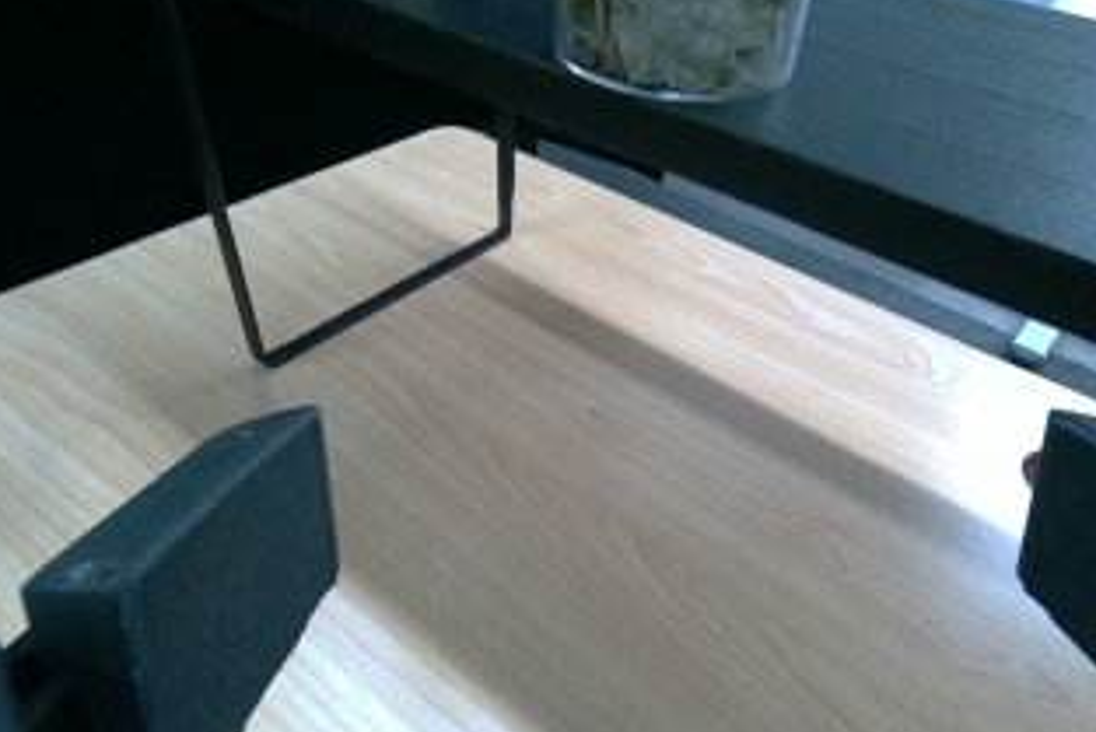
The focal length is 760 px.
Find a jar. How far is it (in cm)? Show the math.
Pixel: (677, 36)
Opposite edges: (558, 38), (796, 38)
Span in pixels = 796 − 558 = 238 px
Real span ≈ 5.9 cm
Distance = focal length × real span ÷ span in pixels = 760 × 5.9 ÷ 238 = 18.8 cm
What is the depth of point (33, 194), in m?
1.113
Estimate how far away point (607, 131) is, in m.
0.192
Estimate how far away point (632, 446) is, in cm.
39.8
